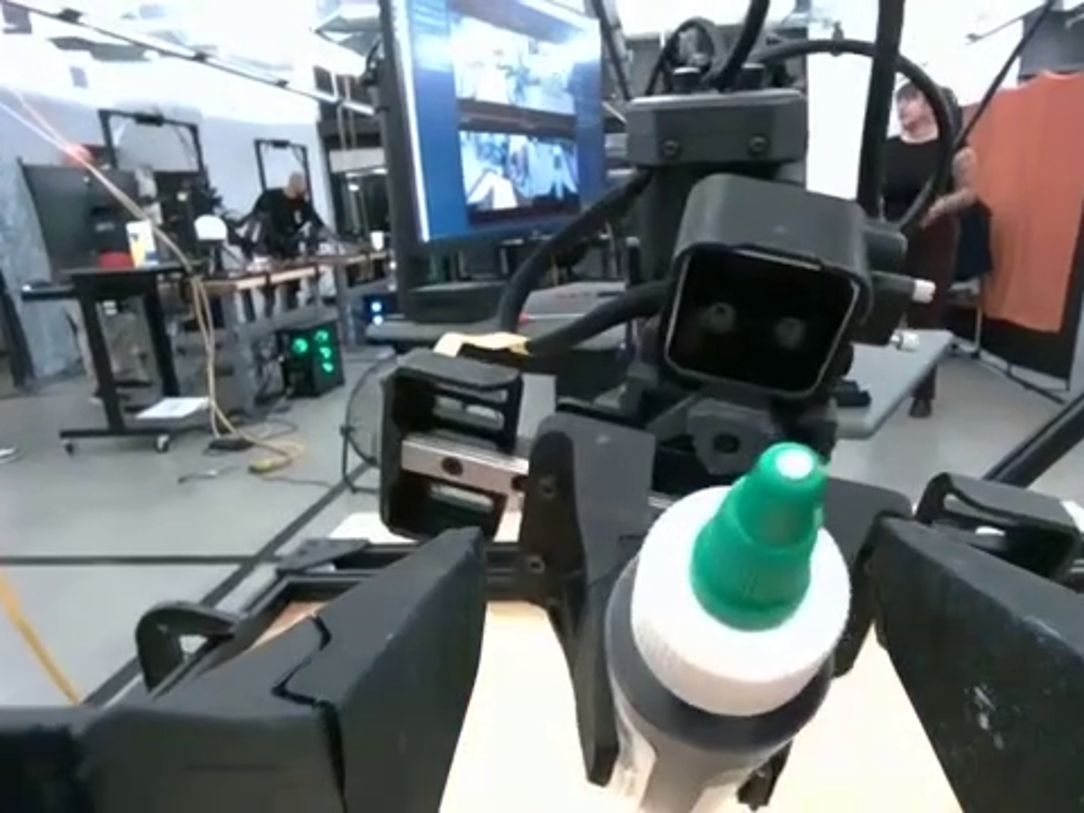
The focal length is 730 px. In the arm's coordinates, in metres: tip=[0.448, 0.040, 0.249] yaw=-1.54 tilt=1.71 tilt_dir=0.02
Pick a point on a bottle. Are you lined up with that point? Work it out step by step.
Bottle: at (739, 610)
Going straight down, the gripper lands at: (674, 541)
Gap right in the picture ~ 0.008 m
Gap up in the picture ~ -0.013 m
Picture right, in the arm's axes = (cos(yaw), sin(yaw)) = (cos(-1.54), sin(-1.54)) = (0.031, -1.000)
Picture up, in the arm's axes = (-sin(yaw), cos(yaw)) = (1.000, 0.031)
Move = gap right * picture right + gap up * picture up = 0.008 * (0.031, -1.000) + (-0.013) * (1.000, 0.031) = (-0.013, -0.008) m
Goal = tip + move = (0.448, 0.040) + (-0.013, -0.008) = (0.435, 0.032) m
Distance to move = sqrt((-0.013)**2 + (-0.008)**2) = 0.015 m
Lined up (within 0.02 m)? 0.015 < 0.02, so yes
